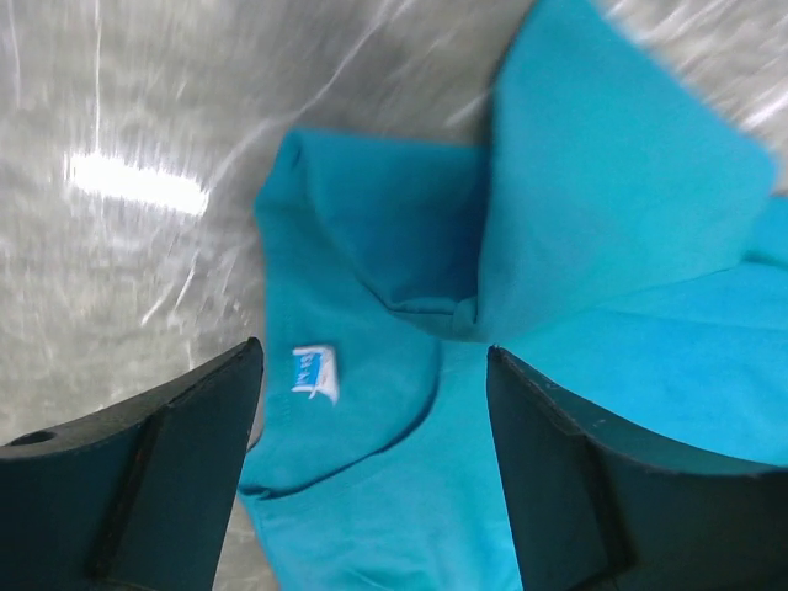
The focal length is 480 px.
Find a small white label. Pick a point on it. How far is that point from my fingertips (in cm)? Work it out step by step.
Where the fingertips would meet: at (373, 356), depth ≈ 14.9 cm
Small white label: at (313, 362), depth ≈ 22.4 cm
Forward = object depth - fingertip depth = 22.4 - 14.9 = 7.5 cm
Right of the fingertips ≈ -3.1 cm
Down from the fingertips ≈ 1.2 cm
Straight-line distance = sqrt(forward^2 + right^2 + down^2) = sqrt(7.5^2 + (-3.1)^2 + 1.2^2) = 8.2 cm
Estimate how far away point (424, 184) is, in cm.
19.6
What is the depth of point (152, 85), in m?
0.161
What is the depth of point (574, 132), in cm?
19.3
